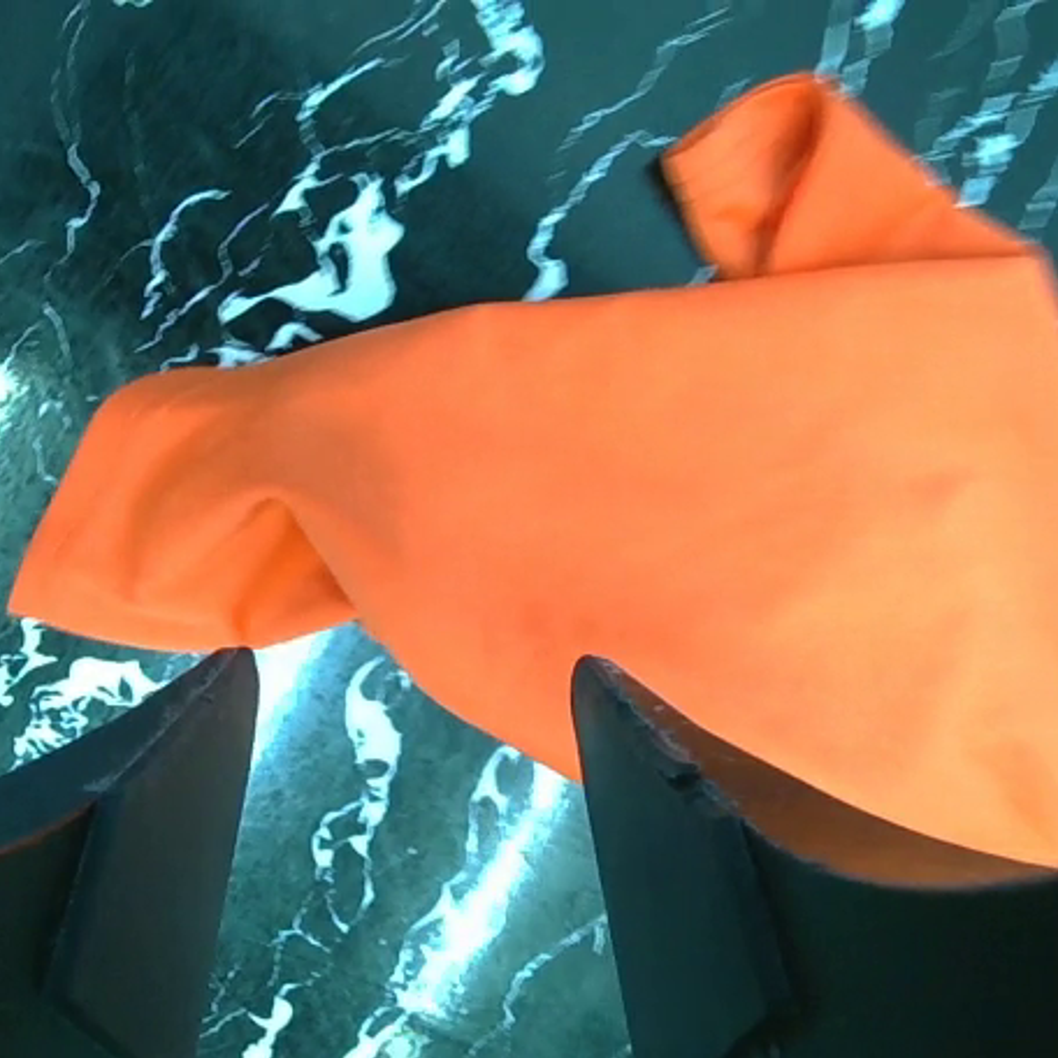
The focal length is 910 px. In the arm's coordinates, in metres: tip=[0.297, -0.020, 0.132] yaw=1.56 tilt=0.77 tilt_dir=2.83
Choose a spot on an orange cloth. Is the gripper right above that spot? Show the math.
Orange cloth: pixel (806, 488)
Spot straight below the gripper: (315, 586)
Offset right in the image ≈ 0.155 m
Offset up in the image ≈ 0.026 m
Image right, in the arm's axes = (cos(yaw), sin(yaw)) = (cos(1.56), sin(1.56)) = (0.011, 1.000)
Image up, in the arm's axes = (-sin(yaw), cos(yaw)) = (-1.000, 0.011)
Move = offset right × image right + offset up × image up = 0.155 × (0.011, 1.000) + 0.026 × (-1.000, 0.011) = (-0.024, 0.155) m
New position = tip + move = (0.297, -0.020) + (-0.024, 0.155) = (0.273, 0.135) m
Length of the move = √((-0.024)² + 0.155²) = 0.157 m
Lined up (within 0.02 m)? 0.157 ≥ 0.02, so no
